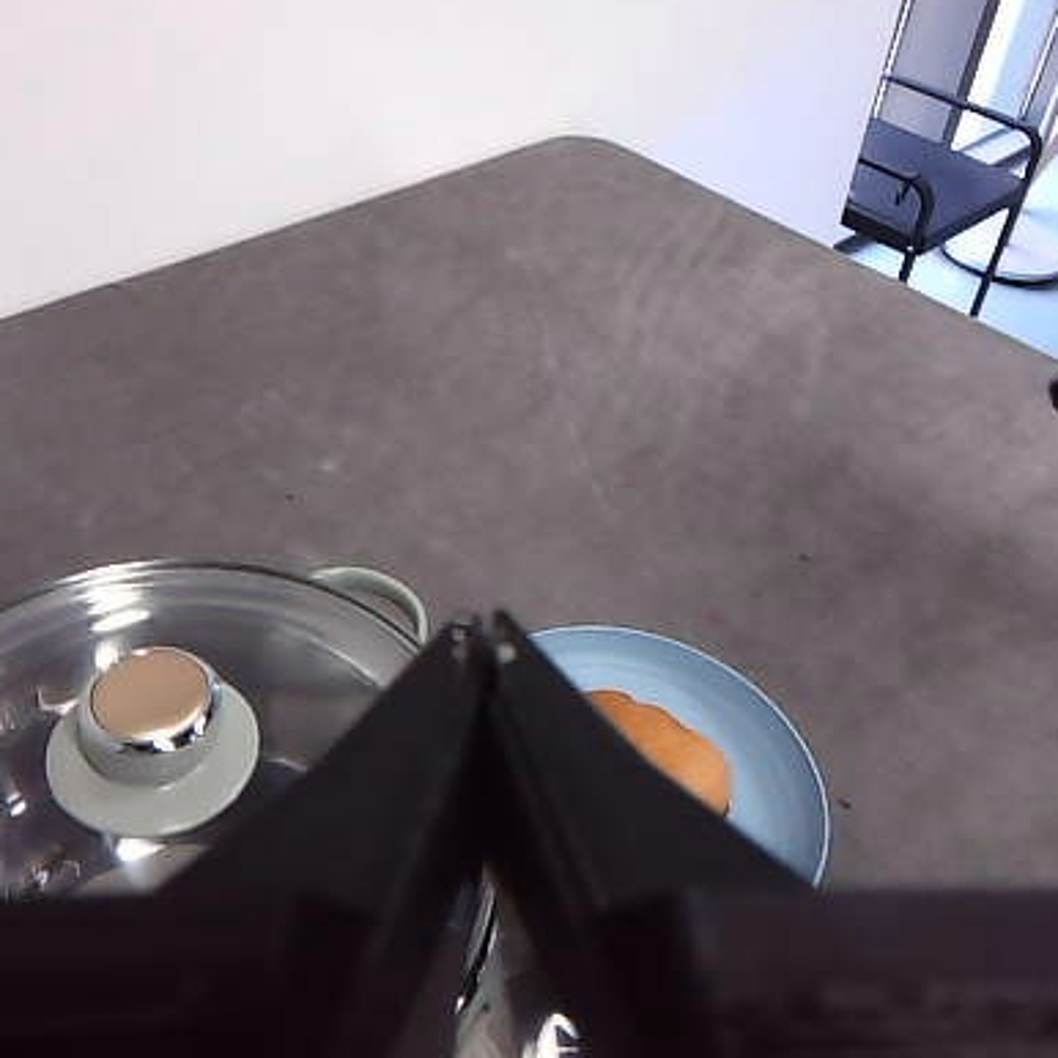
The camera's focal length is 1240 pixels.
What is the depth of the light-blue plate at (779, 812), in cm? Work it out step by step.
Physical size ≈ 15.6 cm
Edges: (598, 625), (828, 828)
Size in pixels = sqrt((828 - 598)^2 + (828 - 625)^2) = 307 px
Distance = focal length * physical size / size in pixels = 1240 * 15.6 / 307 = 63.0 cm
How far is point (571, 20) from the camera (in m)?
1.233
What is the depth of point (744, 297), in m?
1.047
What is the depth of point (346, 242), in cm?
107.6
